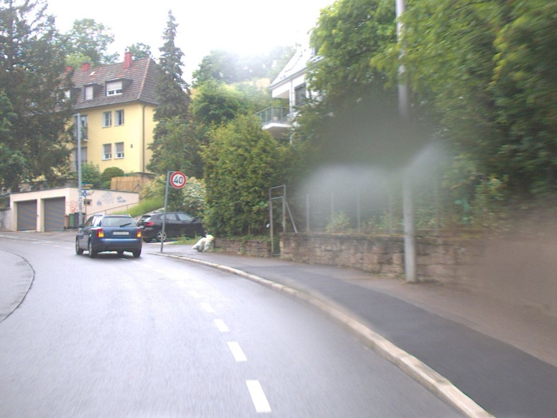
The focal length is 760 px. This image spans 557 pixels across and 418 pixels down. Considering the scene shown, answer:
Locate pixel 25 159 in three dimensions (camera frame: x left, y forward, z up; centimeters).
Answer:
(1919, 5846, 358)

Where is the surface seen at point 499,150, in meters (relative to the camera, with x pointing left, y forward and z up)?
(-2.96, 10.16, 0.75)

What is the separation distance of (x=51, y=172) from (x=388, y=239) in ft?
170

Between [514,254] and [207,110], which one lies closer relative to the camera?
[514,254]

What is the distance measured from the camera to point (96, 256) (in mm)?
25601

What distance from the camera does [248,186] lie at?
84.2 feet

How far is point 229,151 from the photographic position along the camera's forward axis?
27.5m

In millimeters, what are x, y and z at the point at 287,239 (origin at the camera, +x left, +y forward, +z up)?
(-272, 22717, -860)

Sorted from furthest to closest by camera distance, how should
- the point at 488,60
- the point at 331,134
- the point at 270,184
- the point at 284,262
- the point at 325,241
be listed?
the point at 331,134 > the point at 270,184 > the point at 284,262 > the point at 325,241 > the point at 488,60

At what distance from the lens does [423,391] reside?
649 centimetres

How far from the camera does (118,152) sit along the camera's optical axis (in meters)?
68.8

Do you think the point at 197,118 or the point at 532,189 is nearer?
the point at 532,189

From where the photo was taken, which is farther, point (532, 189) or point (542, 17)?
point (532, 189)

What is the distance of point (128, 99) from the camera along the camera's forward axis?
68.0m

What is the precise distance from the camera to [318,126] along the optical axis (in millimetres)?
28304

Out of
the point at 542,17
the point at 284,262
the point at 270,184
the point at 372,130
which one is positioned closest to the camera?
the point at 542,17

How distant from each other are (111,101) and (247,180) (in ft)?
152

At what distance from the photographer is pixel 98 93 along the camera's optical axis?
72103 mm

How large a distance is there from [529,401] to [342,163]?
1985 centimetres

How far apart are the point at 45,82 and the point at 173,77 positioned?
12.5 metres

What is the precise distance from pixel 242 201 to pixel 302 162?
8.48ft

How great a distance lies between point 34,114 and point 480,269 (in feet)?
199

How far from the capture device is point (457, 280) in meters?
12.6
